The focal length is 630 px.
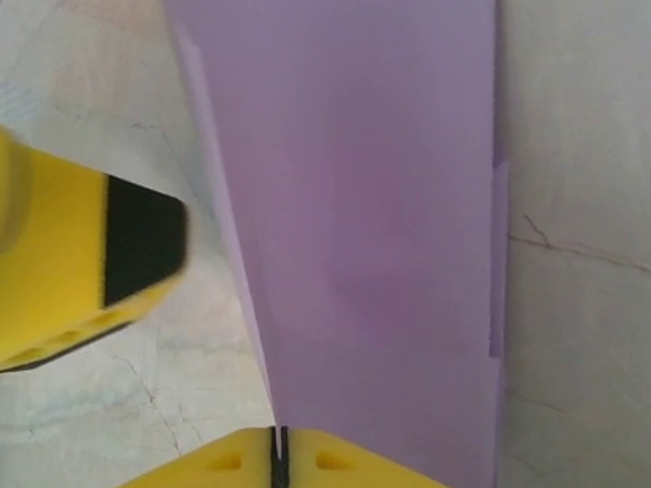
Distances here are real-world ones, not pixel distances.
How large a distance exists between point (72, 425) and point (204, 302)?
10.8 cm

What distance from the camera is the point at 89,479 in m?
0.239

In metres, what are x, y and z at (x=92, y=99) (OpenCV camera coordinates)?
(-0.116, -0.072, 0.300)

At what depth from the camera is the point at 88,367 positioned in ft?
0.841

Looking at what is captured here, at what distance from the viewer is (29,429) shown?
11.67 inches

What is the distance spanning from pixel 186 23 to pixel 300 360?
14.0 centimetres

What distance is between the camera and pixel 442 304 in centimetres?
13.1

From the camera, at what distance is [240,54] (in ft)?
0.638

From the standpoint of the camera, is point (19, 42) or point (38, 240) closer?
point (38, 240)

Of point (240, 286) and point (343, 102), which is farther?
point (240, 286)

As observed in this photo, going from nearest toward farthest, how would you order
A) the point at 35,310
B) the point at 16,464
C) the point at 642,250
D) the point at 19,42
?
the point at 642,250 → the point at 35,310 → the point at 16,464 → the point at 19,42

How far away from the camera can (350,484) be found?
7.4 cm

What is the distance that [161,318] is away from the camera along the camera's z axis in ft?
0.711

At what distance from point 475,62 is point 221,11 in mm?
110

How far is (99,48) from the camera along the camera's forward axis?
30.5 cm

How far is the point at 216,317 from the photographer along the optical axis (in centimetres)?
19.2

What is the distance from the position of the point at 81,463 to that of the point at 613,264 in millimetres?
219

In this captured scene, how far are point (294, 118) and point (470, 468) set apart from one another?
9.8cm

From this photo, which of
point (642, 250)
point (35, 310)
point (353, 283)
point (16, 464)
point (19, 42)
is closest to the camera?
point (642, 250)

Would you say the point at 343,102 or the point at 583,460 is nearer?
the point at 583,460

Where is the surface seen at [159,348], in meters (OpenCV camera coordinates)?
(-0.058, 0.037, 0.215)

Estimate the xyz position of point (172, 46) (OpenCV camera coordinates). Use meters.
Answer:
(-0.061, -0.079, 0.242)
